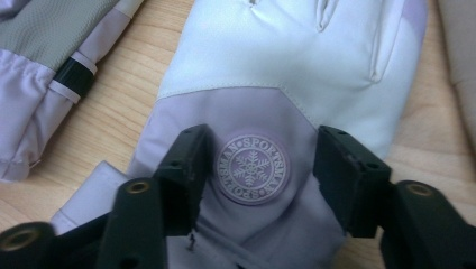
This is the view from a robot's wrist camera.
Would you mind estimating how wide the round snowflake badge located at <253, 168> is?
In reality, the round snowflake badge located at <253, 168> is 0.027m wide.
